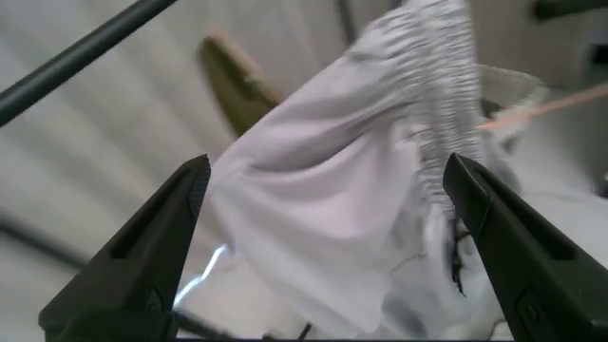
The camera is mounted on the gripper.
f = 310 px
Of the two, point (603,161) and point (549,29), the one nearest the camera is point (603,161).
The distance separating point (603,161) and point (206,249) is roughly 5 feet.
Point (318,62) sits 5 feet from the camera.
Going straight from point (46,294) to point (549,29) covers 7 feet.
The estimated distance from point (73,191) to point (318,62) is 4 feet.
